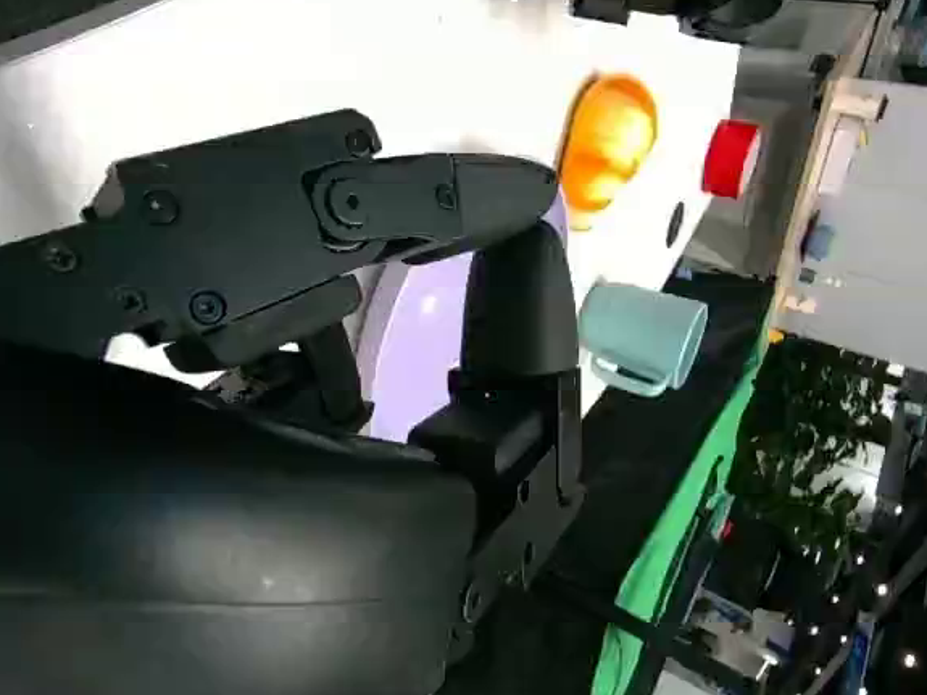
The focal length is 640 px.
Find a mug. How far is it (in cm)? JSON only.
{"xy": [639, 341], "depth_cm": 52.9}
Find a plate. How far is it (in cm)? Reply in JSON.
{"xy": [423, 323], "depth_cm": 33.8}
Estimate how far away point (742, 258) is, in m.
2.260
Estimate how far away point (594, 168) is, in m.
0.409
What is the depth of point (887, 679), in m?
4.277
